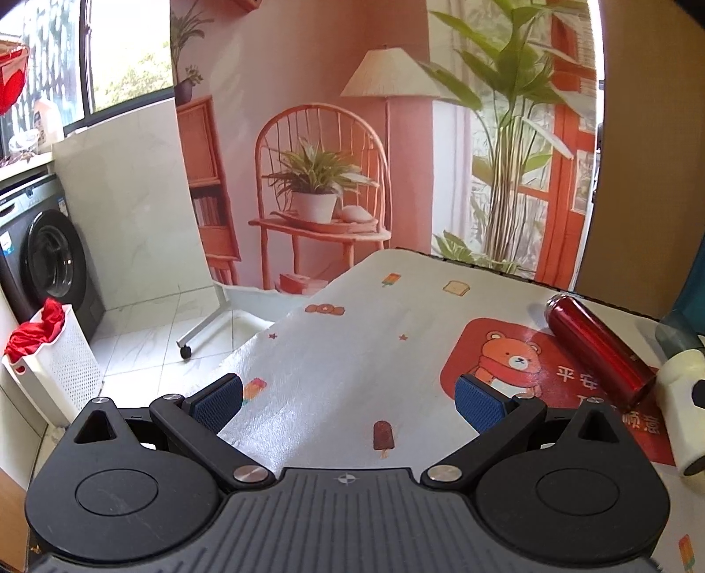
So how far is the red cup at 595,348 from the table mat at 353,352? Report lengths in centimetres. 31.6 centimetres
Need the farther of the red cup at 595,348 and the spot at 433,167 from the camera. the spot at 433,167
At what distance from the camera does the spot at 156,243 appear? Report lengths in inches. 54.5 inches
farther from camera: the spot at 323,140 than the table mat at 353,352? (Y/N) Y
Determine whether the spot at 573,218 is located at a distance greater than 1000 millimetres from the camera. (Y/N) N
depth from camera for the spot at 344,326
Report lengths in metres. 0.463 metres
